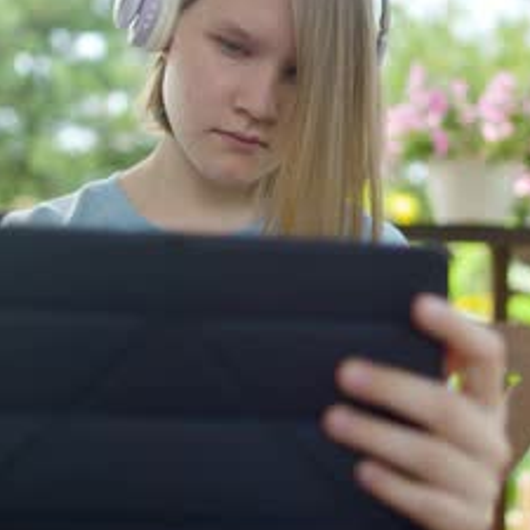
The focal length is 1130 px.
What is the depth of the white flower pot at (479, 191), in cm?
240.8
